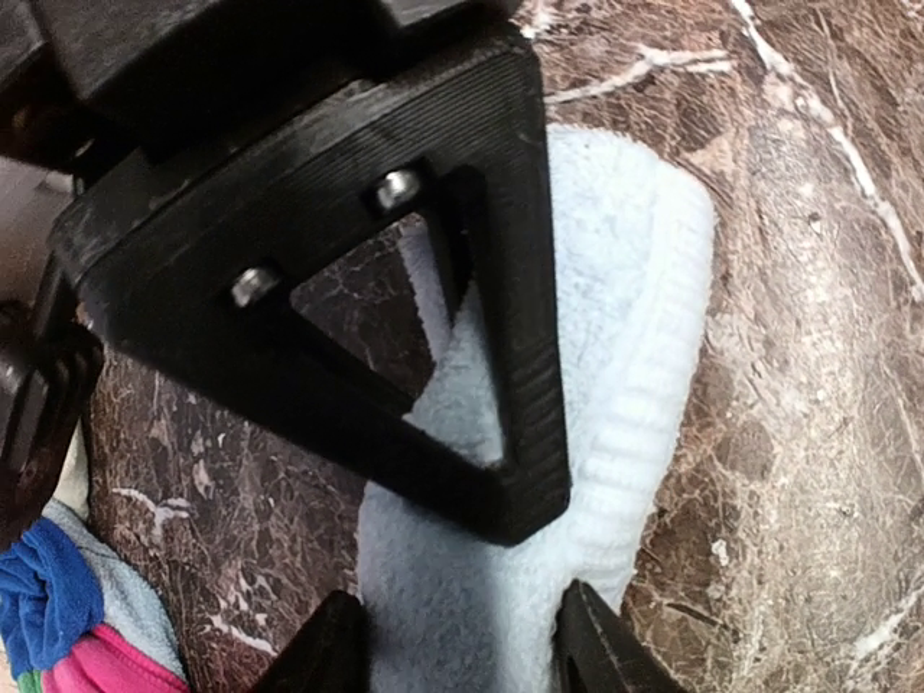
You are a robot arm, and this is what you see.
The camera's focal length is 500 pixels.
1. Starting from the middle of the photo, should the arm slide right or left to touch the cloth at 49,591?
left
2. Suppose the image is cut down the middle and the two halves trade places. Would the part of the cloth at 49,591 then sit in the left-hand half?
no
